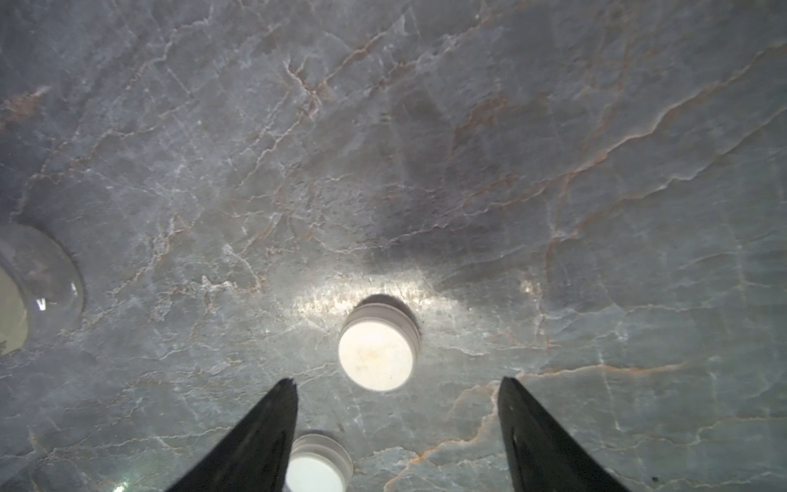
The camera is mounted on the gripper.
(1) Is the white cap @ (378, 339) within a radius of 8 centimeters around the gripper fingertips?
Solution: yes
